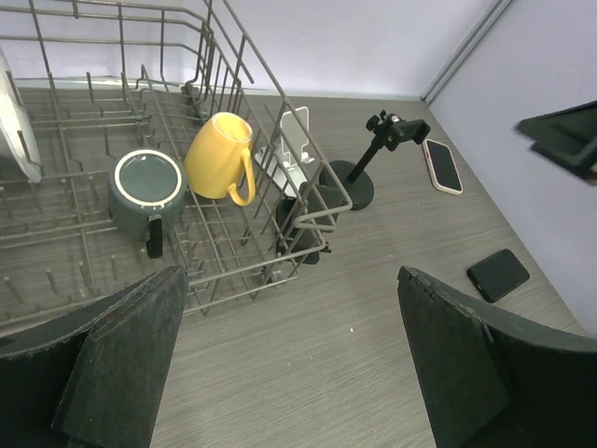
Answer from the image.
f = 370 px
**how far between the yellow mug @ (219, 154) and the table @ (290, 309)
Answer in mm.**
238 mm

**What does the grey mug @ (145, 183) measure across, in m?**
0.084 m

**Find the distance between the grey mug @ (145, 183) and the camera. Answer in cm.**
40.8 cm

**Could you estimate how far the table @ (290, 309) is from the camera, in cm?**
52.9 cm

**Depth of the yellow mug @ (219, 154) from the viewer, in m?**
0.468 m

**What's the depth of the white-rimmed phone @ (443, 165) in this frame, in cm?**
85.3 cm

